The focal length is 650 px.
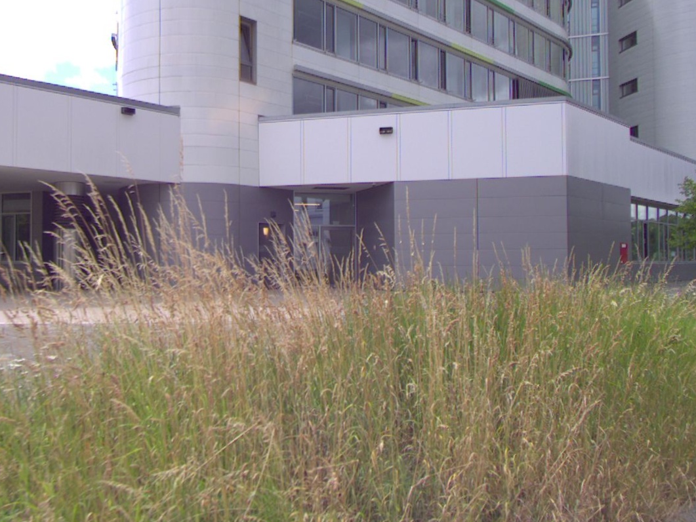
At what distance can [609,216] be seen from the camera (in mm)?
23598

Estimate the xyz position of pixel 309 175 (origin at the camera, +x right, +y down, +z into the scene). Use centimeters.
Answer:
(-135, -287, 2258)

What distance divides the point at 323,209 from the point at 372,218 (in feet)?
20.3

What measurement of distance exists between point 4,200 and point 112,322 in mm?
17564

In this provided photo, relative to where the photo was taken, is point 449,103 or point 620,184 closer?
point 449,103

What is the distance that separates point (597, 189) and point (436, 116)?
18.8ft

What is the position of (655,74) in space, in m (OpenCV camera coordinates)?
(20.73, -12.39, 48.20)

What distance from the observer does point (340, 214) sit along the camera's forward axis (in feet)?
91.1

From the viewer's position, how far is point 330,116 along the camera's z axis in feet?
73.7

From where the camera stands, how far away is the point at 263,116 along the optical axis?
2284 cm

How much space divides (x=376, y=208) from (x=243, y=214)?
15.8 feet

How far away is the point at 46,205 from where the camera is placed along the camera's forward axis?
76.1 feet

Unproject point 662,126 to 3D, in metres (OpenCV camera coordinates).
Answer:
(20.88, -8.82, 47.74)

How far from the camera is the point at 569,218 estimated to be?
2138cm

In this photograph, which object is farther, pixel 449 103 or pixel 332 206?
pixel 332 206

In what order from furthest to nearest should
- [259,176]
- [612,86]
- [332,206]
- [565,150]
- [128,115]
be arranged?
[612,86]
[332,206]
[259,176]
[565,150]
[128,115]

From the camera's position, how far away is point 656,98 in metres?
48.1

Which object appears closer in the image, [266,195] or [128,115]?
[128,115]

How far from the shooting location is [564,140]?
70.1 ft

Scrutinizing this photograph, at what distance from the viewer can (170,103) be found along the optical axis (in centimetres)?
2114

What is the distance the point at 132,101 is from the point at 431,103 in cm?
973

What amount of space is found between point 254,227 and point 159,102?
5.25m

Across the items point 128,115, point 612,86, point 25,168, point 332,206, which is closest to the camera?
point 25,168
